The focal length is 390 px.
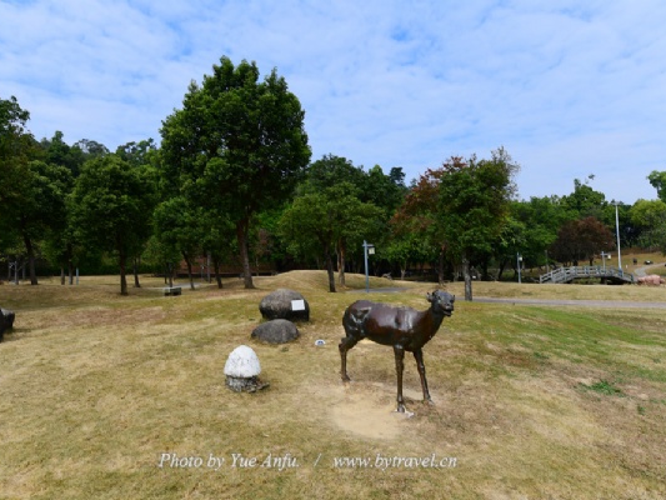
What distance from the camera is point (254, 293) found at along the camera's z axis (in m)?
23.0

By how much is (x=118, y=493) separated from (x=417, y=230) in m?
34.2

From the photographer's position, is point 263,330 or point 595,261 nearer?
point 263,330

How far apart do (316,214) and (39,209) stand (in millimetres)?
23444

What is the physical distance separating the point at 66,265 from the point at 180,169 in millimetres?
26066

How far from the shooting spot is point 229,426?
7.78m

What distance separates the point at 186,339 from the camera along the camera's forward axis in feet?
46.5

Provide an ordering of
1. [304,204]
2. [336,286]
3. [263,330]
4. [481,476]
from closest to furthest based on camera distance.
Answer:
1. [481,476]
2. [263,330]
3. [304,204]
4. [336,286]

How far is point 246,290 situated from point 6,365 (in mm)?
14476

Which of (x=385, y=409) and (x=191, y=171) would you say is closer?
(x=385, y=409)

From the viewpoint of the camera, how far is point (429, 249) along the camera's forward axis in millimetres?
50317

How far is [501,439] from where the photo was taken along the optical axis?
7985 millimetres

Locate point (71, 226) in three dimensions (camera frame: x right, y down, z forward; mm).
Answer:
(-21869, -1944, 31492)

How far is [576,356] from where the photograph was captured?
13.7 m

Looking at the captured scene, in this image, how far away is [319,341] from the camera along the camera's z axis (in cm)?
1374

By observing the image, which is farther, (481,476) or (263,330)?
(263,330)

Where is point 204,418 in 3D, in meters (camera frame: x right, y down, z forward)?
(-2.74, 3.57, 8.13)

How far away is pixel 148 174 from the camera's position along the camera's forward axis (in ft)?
104

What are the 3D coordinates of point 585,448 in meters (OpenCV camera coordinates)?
(5.02, 3.95, 7.96)

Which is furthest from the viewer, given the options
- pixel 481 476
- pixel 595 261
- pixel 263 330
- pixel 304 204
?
pixel 595 261

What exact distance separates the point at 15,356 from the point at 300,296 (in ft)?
32.9

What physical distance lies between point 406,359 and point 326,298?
817 centimetres

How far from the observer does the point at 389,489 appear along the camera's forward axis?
605cm
